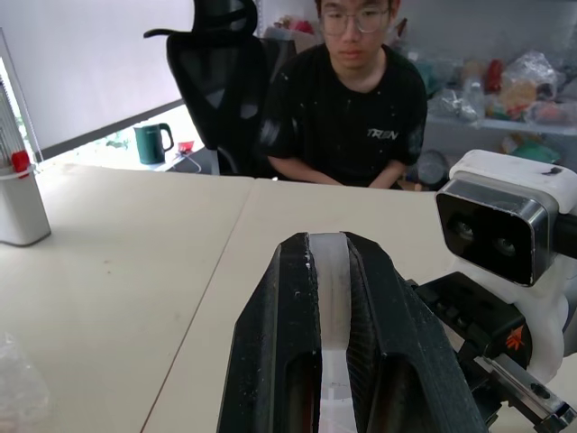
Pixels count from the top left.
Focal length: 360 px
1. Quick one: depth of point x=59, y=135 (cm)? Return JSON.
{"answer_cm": 96.8}
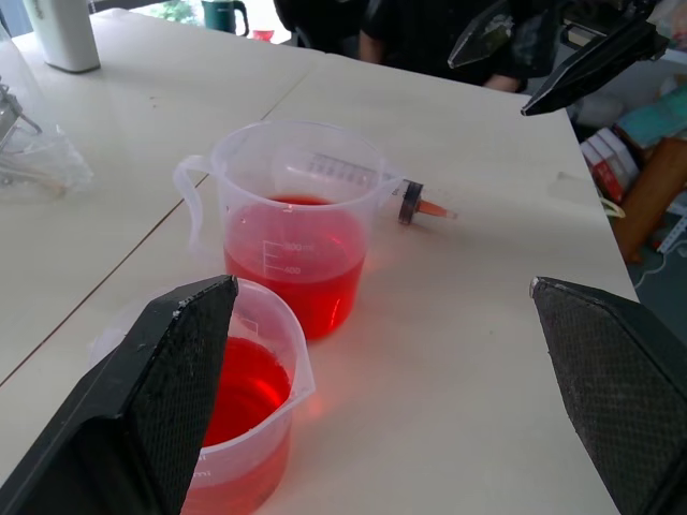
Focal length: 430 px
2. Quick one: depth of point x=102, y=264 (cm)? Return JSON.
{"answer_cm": 29.2}
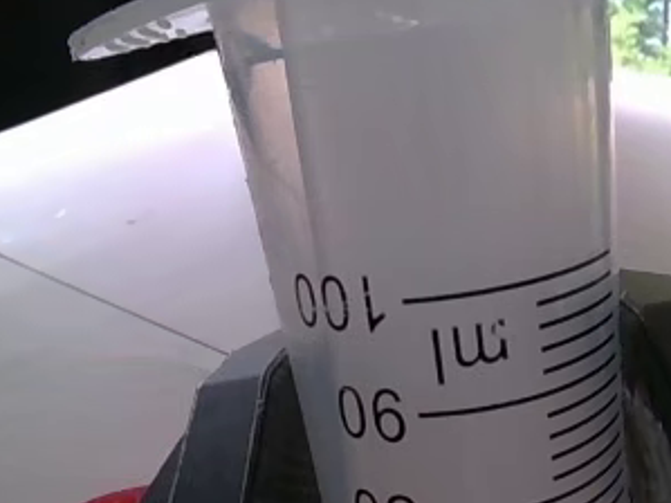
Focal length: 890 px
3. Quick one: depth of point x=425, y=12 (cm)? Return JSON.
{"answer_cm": 7.2}
